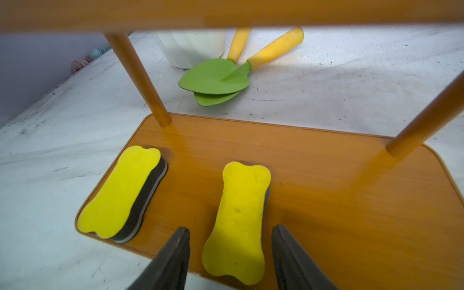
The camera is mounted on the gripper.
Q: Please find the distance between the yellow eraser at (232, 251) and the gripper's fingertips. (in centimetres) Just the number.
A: 1.1
